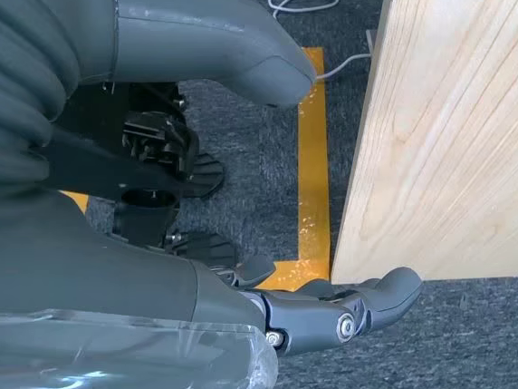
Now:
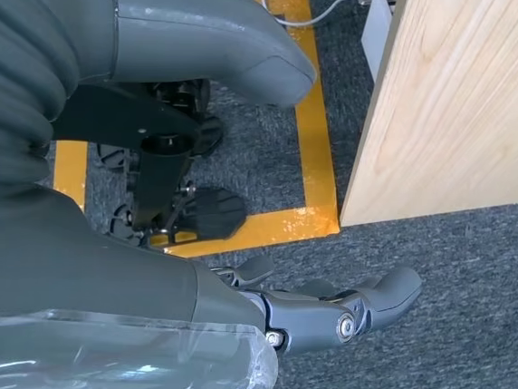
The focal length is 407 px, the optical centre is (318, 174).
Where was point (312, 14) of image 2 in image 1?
[325, 69]
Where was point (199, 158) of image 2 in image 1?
[198, 200]
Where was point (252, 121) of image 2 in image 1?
[254, 169]
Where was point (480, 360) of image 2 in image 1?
out of view
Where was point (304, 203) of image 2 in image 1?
[297, 256]
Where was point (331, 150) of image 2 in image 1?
[330, 205]
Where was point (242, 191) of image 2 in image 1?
[235, 238]
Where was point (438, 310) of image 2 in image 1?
[425, 385]
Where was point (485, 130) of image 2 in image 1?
[472, 207]
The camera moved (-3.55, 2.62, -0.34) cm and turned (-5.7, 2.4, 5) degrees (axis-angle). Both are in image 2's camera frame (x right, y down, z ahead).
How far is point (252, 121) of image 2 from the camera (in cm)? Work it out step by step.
Same point in image 1: (254, 169)
Lens distortion: small
With the camera's turn undone = (254, 169) rotated by (5.7, -2.4, -5) degrees = (234, 135)
Shift in x = 234 - 252 = -18 px
Pixels from centre = 234 - 318 = -84 px
Depth = (focal length * move right - pixels from centre * move ahead) / shift = (407 * (-3.55) - (-84) * (-0.34)) / (-18) = (-1444.85 - 28.56) / (-18) = -1473.41 / (-18) = 81.9 cm
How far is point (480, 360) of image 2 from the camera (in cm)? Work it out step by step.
Same point in image 1: out of view, so can't triangulate
Depth by eye: about 68.2 cm
